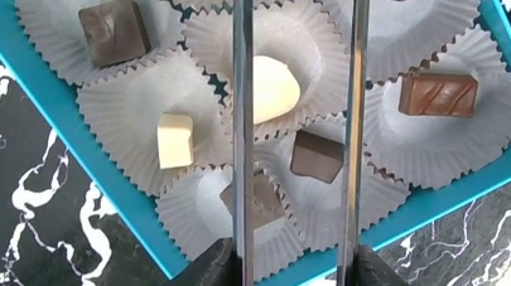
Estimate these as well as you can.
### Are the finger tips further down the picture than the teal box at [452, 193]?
Yes

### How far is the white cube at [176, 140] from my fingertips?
110 mm

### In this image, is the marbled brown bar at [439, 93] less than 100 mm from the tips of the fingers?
No

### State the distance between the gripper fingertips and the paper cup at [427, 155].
128 mm

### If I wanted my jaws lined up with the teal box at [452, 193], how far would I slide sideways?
Right 72 mm

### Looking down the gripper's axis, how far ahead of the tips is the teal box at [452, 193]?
68 mm

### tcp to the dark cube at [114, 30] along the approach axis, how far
121 mm

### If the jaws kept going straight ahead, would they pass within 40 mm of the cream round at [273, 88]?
Yes

